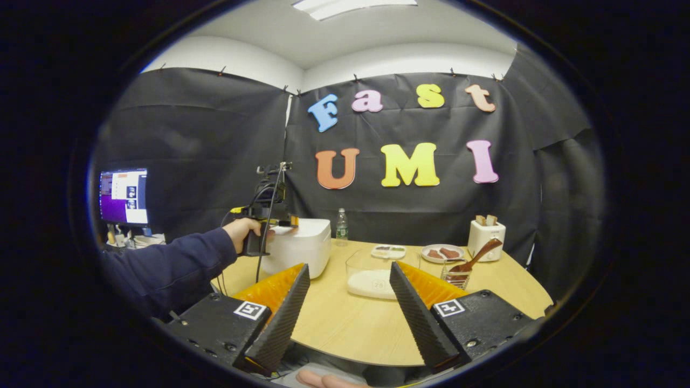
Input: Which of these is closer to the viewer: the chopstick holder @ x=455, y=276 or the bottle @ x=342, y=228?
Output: the chopstick holder
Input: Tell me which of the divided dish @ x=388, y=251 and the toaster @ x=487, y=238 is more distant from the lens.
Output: the divided dish
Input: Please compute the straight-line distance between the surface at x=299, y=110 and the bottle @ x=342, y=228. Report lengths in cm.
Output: 115.5 cm
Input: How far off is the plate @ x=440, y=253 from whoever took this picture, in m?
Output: 0.643 m
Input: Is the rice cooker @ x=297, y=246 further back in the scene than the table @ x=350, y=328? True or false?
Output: true
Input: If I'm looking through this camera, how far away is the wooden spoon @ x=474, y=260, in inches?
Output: 12.2 in
